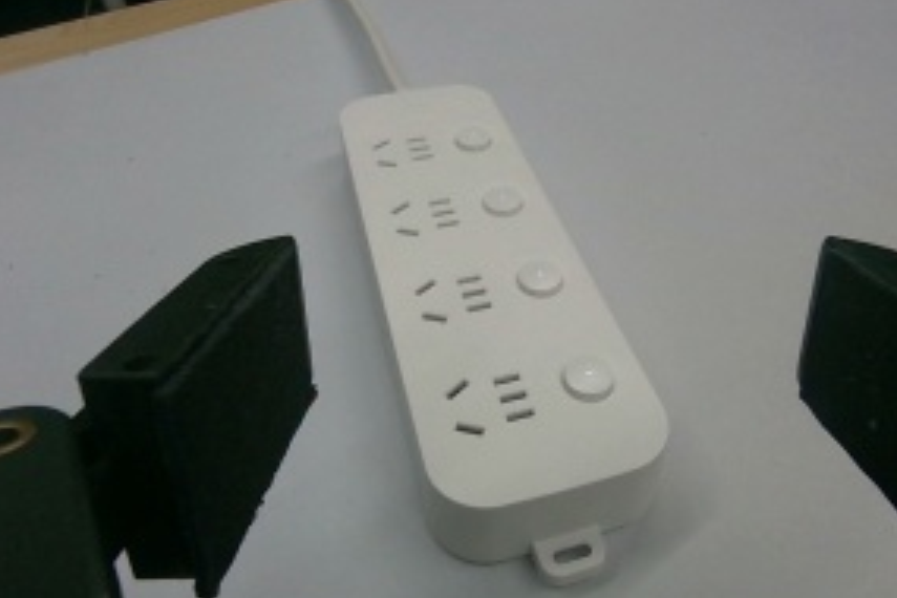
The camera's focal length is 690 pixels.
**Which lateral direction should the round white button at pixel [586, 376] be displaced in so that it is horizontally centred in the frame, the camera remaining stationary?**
Left

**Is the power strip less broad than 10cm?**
Yes

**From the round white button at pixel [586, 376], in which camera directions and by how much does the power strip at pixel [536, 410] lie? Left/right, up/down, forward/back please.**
1.4cm to the left, 0.9cm down, 0.6cm back

